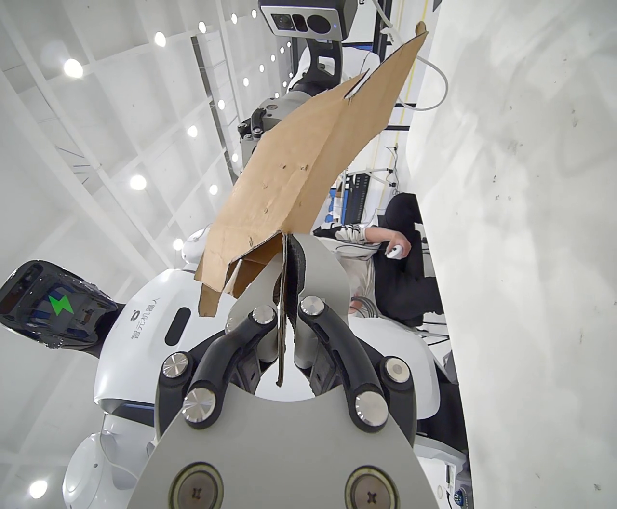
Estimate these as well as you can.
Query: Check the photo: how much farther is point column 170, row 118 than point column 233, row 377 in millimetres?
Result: 3253 millimetres
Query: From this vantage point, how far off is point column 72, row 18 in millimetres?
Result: 2055 millimetres
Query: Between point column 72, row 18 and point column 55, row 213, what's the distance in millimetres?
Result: 2048 millimetres
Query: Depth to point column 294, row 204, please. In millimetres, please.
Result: 128 millimetres
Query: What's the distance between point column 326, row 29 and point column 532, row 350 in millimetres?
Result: 281 millimetres
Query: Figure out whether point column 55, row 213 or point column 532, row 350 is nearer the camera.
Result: point column 532, row 350
